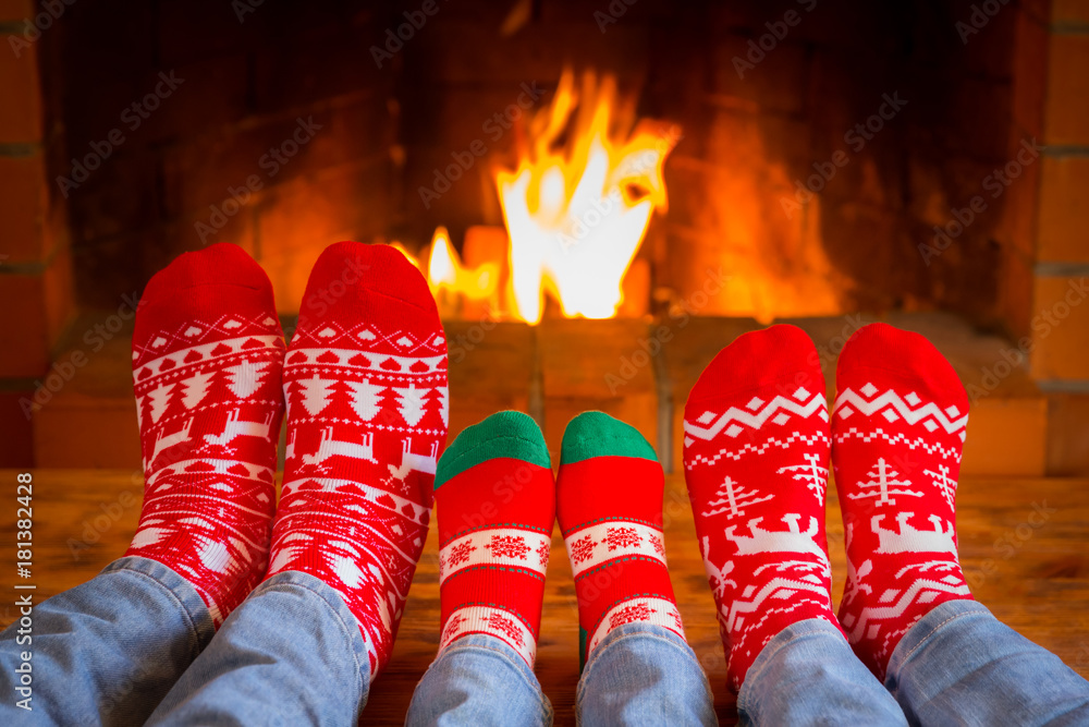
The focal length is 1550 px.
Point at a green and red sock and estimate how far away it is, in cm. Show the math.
Position in the image: (613, 528)
Opposite edges: (598, 412), (624, 623)
Apparent size = sqrt((624 - 598)^2 + (623 - 412)^2) = 213 px
Real size: about 14.0 cm
Distance from the camera = focal length * real size / apparent size = 1550 * 14.0 / 213 = 101.9 cm
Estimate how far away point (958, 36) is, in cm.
132.5
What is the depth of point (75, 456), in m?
1.246
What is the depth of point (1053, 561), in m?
1.090
